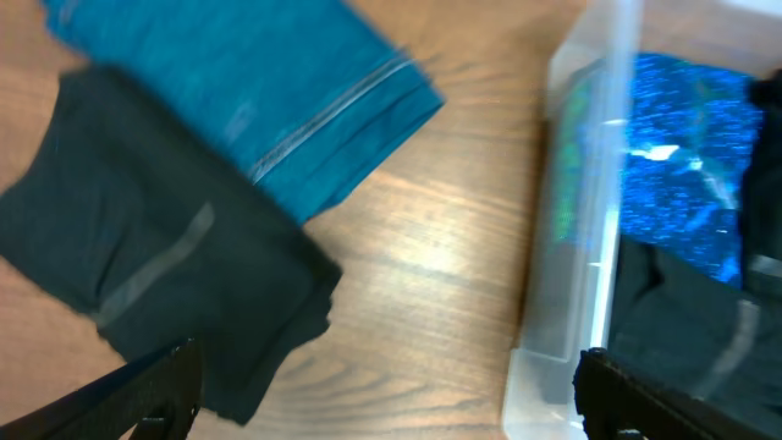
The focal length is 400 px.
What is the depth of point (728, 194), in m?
0.297
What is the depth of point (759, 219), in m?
0.287
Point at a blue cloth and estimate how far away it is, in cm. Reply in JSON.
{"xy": [275, 73], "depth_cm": 29.2}
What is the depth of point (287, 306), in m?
0.269
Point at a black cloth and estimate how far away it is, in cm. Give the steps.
Location: (142, 231)
Endpoints: (42, 147), (286, 354)
Size in pixels = √((286 - 42)² + (354 - 147)²) = 320 px
True size ≈ 22.4 cm
Depth = focal length · true size / size in pixels = 400 · 22.4 / 320 = 28.0 cm
